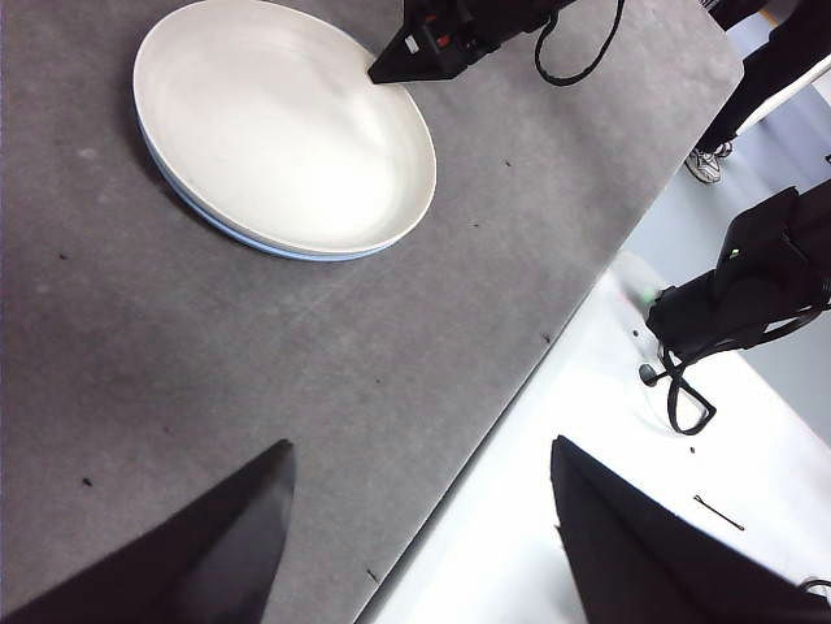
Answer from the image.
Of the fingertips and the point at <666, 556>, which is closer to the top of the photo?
The fingertips.
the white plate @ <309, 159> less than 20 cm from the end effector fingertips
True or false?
False.
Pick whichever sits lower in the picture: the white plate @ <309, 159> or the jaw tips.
The jaw tips.
